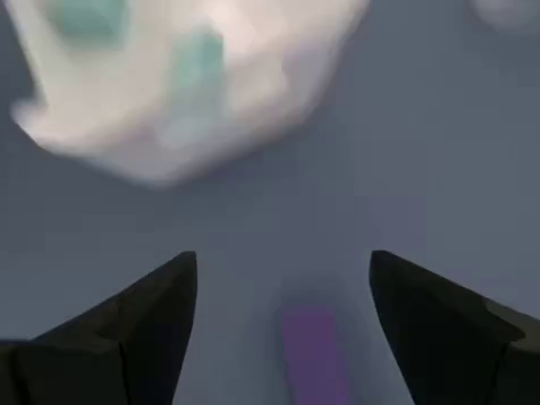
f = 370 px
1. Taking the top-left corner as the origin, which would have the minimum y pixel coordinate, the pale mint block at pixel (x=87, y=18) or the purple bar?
the pale mint block
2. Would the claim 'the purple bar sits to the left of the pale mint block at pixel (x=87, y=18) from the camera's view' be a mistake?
yes
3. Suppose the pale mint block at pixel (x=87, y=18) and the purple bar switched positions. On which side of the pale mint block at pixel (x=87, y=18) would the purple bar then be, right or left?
left
